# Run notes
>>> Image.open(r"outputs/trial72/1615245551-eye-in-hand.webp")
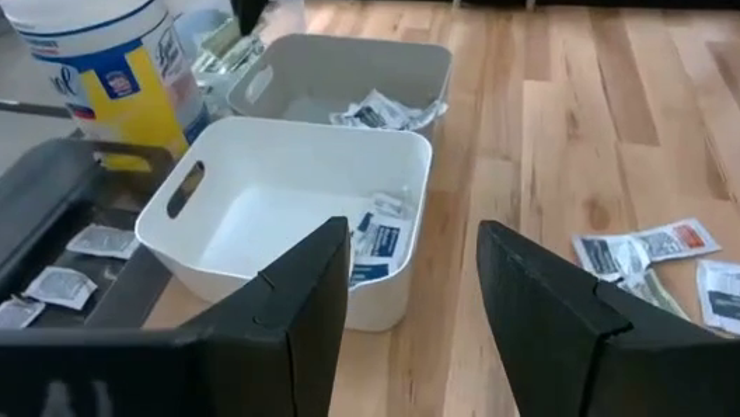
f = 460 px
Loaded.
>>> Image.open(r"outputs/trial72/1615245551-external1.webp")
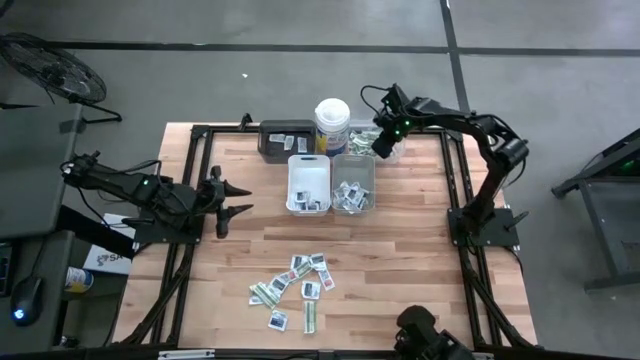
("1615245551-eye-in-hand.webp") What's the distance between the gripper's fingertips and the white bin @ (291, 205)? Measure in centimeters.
32.0
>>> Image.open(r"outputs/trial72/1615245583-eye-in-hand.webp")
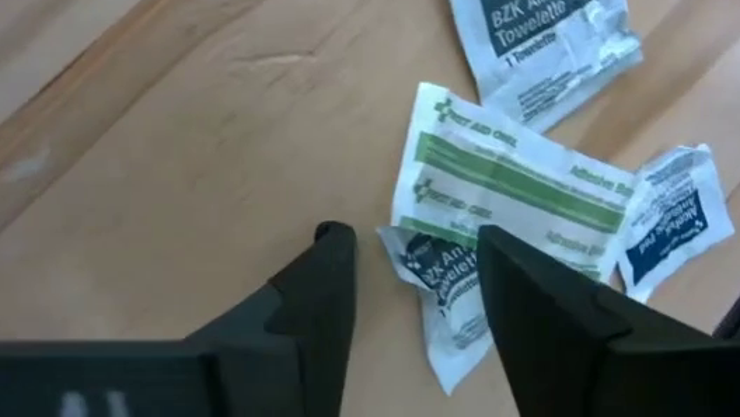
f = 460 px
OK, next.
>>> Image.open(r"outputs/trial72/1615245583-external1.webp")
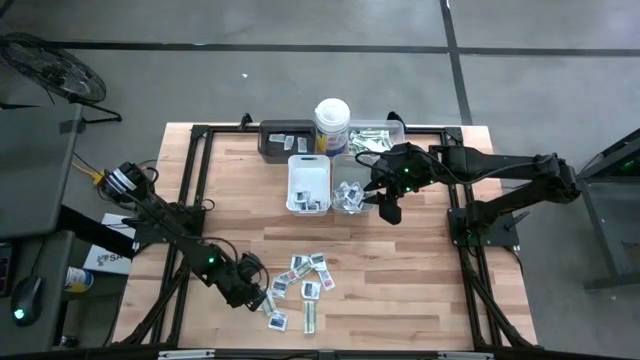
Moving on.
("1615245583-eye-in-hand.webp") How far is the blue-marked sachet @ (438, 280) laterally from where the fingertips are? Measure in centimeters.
right by 0.5
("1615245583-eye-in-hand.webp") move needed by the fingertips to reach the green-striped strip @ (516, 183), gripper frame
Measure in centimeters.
right by 2.6 / up by 1.1 / forward by 1.4
